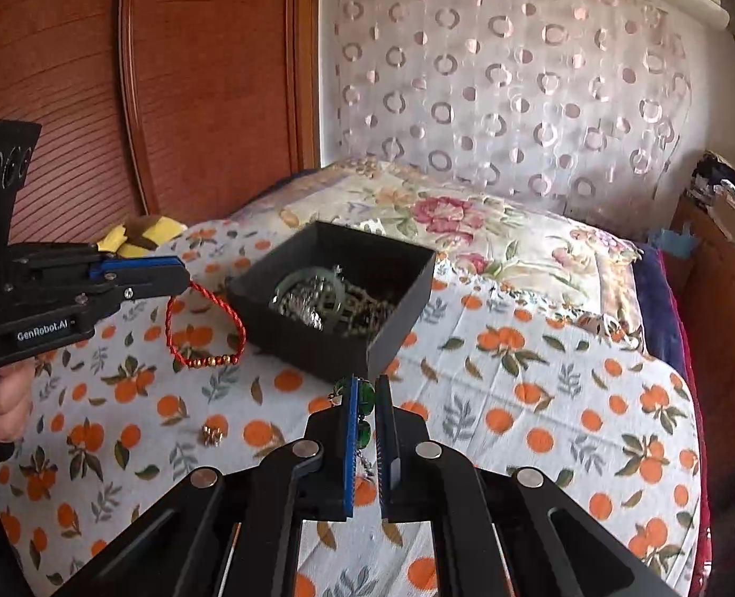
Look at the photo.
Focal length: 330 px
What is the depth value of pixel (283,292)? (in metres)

0.284

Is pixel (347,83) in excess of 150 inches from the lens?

No.

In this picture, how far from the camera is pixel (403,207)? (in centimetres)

111.9

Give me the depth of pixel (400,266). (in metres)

0.287

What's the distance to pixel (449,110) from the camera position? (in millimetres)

1717

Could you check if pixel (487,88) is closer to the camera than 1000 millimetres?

No.

